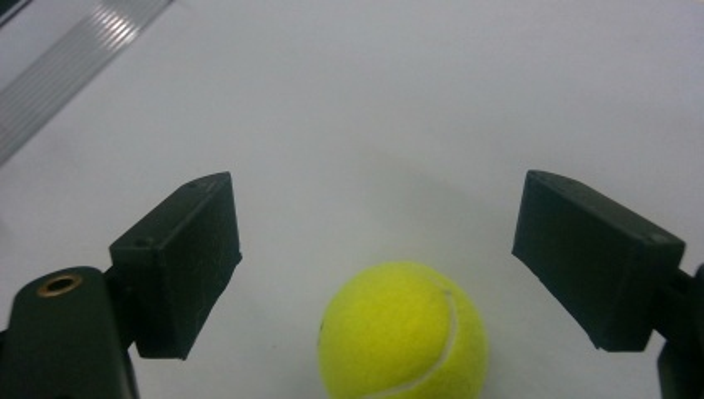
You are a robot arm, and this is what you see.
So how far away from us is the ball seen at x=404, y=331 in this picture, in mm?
119 millimetres
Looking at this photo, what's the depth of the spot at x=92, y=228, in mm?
258 millimetres
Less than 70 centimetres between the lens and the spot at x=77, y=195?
yes
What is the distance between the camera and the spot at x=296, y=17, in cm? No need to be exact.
31 centimetres
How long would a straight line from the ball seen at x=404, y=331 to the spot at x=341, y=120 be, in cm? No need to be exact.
16 centimetres
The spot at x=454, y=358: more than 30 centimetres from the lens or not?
no
